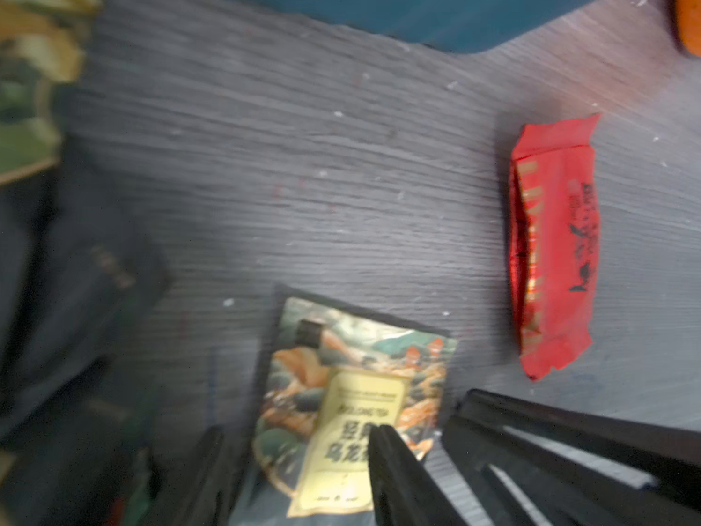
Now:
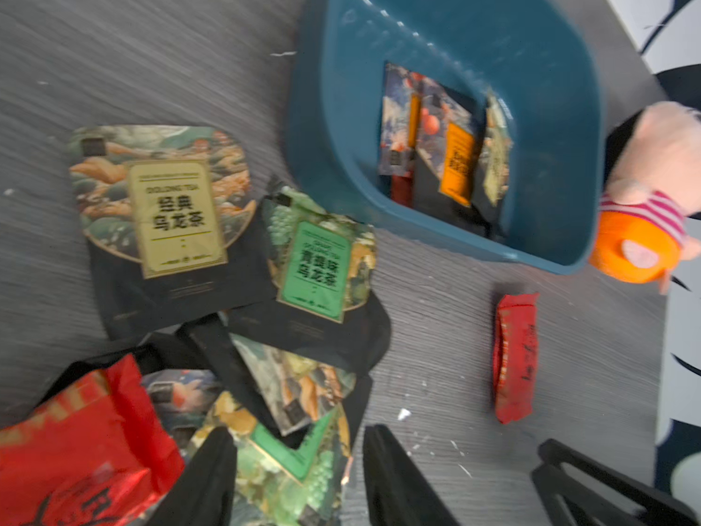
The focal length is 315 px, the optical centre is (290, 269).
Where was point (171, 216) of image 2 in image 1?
moved
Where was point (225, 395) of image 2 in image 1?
out of view
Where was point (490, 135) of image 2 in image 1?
out of view
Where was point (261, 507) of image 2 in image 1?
out of view
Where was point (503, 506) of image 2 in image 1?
hidden
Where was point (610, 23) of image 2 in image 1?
out of view
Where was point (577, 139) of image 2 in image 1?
out of view
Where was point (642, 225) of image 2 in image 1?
out of view
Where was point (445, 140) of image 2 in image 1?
out of view
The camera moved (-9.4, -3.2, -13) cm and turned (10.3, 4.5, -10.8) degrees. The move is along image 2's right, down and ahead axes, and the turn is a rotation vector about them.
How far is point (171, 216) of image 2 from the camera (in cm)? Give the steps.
Same point in image 1: it moved, so can't triangulate
Depth by eye: about 14.6 cm
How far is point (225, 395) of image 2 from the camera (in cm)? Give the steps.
Same point in image 1: out of view, so can't triangulate
Depth by eye: about 14.4 cm
